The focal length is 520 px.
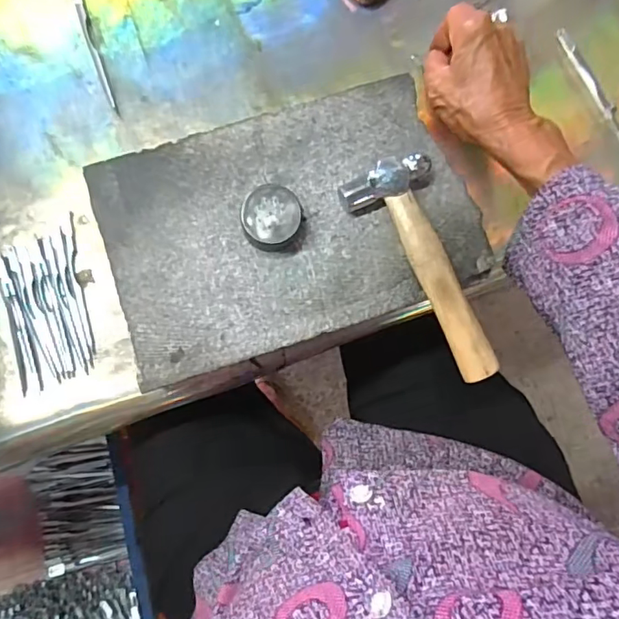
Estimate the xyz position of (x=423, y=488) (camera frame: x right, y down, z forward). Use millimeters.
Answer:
(71, 112, 315)

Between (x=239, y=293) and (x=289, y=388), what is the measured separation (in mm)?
620

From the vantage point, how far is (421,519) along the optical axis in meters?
0.294

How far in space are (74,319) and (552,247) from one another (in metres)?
0.339

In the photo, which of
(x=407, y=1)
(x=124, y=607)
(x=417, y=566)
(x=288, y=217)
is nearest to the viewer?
(x=417, y=566)

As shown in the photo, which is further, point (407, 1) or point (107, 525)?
point (107, 525)

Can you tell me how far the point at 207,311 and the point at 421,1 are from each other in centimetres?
31.8

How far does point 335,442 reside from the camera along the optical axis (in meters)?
0.414

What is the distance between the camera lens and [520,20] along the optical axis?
1.496 ft

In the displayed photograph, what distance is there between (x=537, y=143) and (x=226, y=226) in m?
0.210

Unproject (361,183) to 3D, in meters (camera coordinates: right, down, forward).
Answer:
(0.033, -0.079, 0.335)

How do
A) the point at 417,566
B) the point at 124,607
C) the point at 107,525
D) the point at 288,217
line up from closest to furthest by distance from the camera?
the point at 417,566 < the point at 288,217 < the point at 124,607 < the point at 107,525

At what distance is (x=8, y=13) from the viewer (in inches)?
16.32

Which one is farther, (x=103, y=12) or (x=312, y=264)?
(x=103, y=12)

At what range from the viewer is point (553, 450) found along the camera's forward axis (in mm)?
466

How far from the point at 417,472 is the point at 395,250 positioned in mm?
147

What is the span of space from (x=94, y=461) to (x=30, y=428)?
274 millimetres

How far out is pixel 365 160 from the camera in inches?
14.05

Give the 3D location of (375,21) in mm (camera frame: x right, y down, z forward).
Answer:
(53, -231, 437)

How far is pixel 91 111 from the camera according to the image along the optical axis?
407 mm

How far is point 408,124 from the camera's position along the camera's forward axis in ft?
1.194

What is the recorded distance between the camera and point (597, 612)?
20.2 cm

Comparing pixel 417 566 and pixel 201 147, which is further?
pixel 201 147
